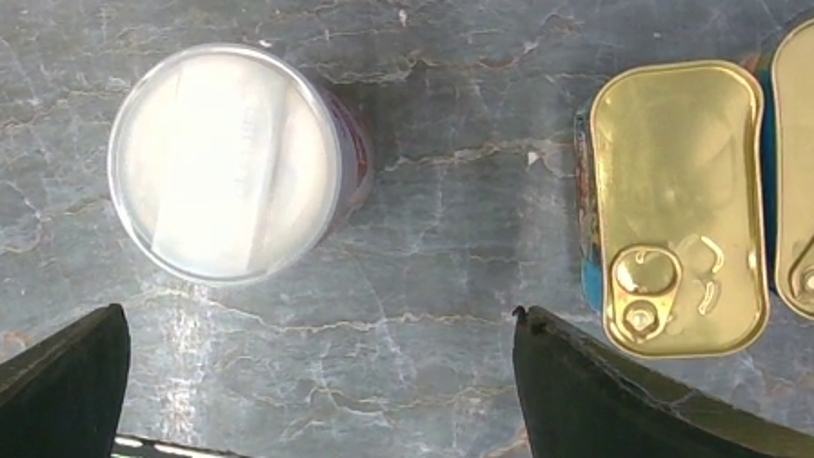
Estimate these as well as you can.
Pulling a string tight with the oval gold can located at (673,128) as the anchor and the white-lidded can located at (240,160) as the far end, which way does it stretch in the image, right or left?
Left.
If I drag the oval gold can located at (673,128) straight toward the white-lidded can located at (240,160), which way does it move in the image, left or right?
Left.
